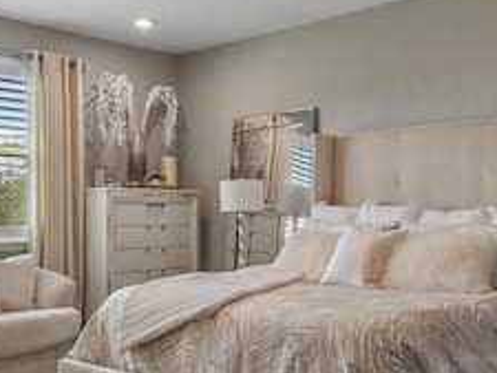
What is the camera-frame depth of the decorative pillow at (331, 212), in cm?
451.6
